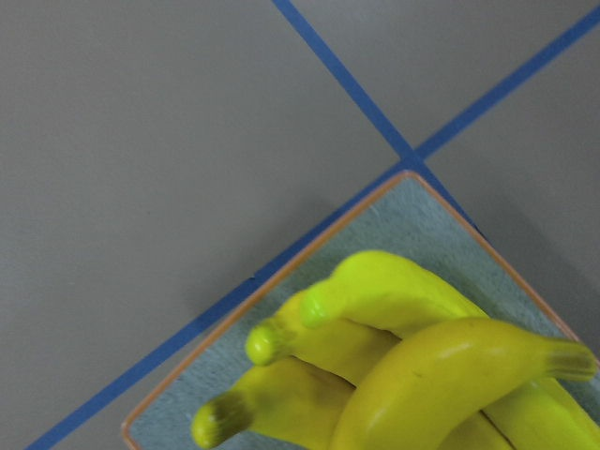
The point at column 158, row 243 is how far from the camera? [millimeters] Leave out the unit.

299

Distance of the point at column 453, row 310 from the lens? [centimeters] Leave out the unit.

21.1

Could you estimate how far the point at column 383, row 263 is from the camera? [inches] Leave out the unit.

8.0

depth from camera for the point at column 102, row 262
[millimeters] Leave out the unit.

300

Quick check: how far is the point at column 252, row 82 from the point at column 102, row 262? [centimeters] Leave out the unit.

16.3

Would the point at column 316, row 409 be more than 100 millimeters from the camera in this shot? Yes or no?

yes

